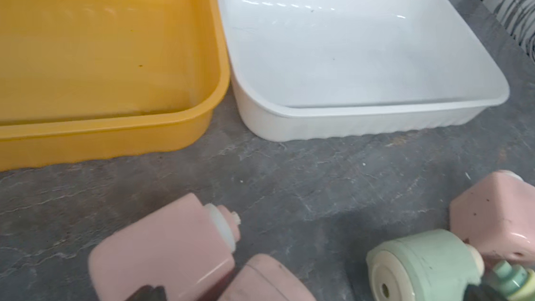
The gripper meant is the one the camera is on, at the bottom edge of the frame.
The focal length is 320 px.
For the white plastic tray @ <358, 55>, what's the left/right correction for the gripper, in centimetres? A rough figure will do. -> Right 7 cm
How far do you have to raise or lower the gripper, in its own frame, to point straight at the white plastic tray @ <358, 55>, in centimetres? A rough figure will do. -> Down 5 cm
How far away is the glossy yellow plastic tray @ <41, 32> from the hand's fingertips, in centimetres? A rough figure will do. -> About 37 cm
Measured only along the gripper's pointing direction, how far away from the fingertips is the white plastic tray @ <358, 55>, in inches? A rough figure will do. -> About 15 in
